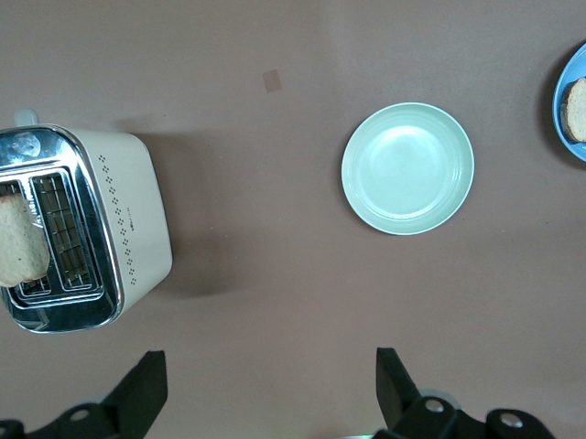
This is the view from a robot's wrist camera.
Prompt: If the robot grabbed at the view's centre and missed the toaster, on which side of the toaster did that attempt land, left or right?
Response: Right.

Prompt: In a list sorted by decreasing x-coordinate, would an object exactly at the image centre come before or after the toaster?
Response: Before.

